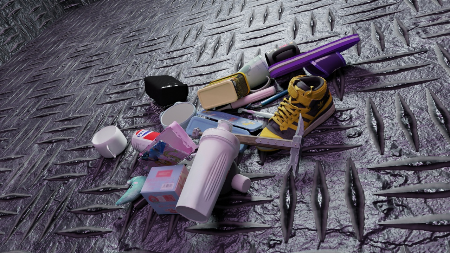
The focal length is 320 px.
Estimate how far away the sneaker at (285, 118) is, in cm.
80.8
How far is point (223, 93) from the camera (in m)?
0.948
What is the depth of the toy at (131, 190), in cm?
85.5
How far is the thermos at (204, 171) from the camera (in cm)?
71.0
